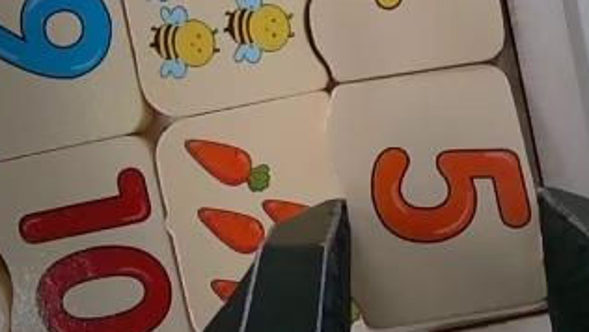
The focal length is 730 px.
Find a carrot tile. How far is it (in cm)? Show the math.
Position in the image: (241, 206)
Edge pixels: (167, 230), (341, 194)
Apparent span = sqrt((341 - 167)^2 + (230 - 194)^2) = 178 px
Actual span ≈ 2.7 cm
Depth = focal length * actual span / apparent span = 730 * 2.7 / 178 = 11.1 cm
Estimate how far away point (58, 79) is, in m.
0.110
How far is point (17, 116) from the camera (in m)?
0.110
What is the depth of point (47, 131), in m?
0.110
